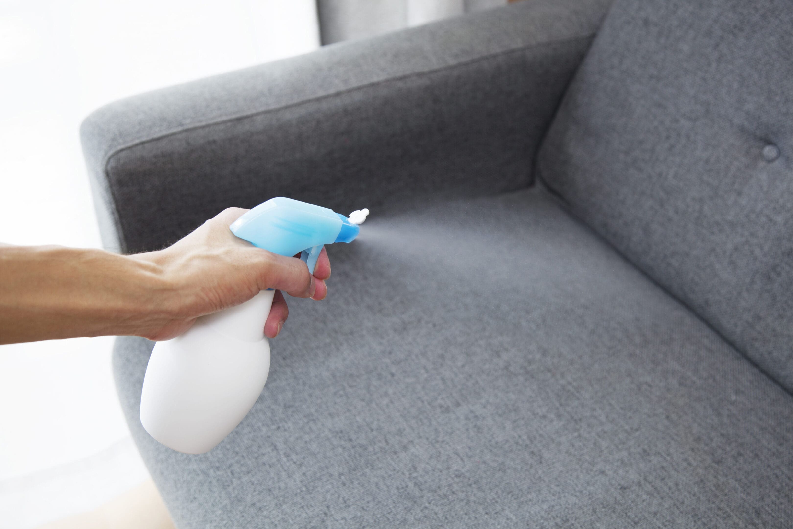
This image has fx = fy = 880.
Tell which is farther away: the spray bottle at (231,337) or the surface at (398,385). the surface at (398,385)
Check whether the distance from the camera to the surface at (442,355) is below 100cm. yes
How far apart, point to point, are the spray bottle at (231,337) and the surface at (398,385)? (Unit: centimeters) 20.1cm
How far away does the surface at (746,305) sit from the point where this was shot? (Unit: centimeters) 83.1cm
